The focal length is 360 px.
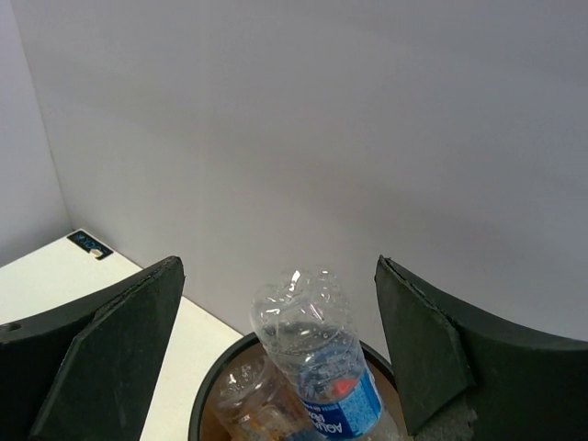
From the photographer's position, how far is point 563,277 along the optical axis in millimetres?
321

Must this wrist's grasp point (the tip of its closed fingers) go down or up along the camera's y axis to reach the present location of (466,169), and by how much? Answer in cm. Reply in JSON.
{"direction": "up", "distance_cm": 6.8}

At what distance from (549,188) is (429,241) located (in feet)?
0.380

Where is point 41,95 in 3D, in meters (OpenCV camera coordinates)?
(-0.450, -0.233, 0.634)

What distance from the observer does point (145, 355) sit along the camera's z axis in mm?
112

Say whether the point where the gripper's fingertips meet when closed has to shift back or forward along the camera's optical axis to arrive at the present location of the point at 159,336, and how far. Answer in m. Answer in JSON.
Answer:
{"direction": "back", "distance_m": 0.026}

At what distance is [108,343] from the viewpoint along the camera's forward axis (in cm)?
9.0

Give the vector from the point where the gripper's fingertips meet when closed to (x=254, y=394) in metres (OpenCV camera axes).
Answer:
(-0.027, 0.122, 0.145)

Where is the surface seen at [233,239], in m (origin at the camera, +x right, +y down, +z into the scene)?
(-0.090, 0.020, 0.535)

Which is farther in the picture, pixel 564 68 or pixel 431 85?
pixel 431 85

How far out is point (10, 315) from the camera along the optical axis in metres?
0.592

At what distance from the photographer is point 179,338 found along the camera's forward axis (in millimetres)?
604

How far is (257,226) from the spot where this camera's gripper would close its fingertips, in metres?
0.352

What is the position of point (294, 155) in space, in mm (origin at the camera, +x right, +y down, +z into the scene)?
(0, -81, 416)

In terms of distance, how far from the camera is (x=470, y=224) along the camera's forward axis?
1.130ft

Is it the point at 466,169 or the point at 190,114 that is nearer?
the point at 466,169

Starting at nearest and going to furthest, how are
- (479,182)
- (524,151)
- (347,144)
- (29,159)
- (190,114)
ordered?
(524,151) → (479,182) → (347,144) → (190,114) → (29,159)

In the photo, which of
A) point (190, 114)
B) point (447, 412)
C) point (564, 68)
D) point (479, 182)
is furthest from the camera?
point (190, 114)

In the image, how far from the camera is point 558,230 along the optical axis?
0.307 meters

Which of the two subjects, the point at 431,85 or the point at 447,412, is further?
the point at 431,85

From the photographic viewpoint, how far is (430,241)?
0.374m

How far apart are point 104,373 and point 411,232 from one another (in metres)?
0.341

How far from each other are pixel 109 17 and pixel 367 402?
1.785 feet

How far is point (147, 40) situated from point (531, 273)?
0.513m

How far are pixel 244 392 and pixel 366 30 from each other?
0.333m

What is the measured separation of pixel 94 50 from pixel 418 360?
23.66 inches

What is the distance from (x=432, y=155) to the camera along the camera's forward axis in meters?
0.337
